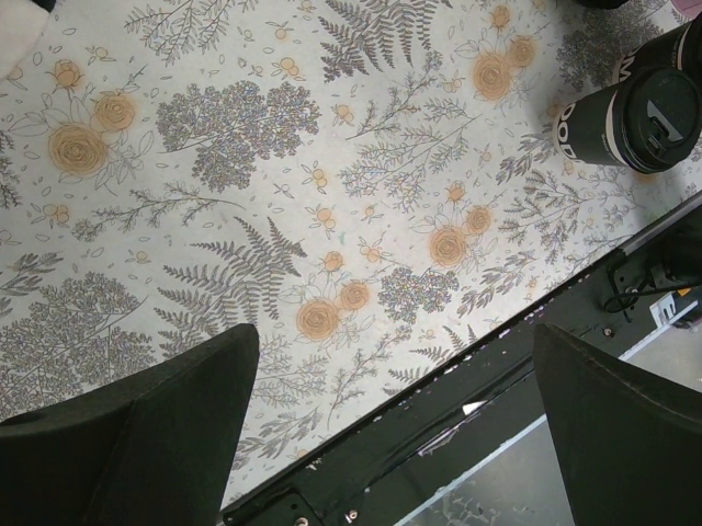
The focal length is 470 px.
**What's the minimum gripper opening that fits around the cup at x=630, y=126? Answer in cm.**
roughly 8.3 centimeters

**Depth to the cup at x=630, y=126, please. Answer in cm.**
roughly 38.4 centimeters

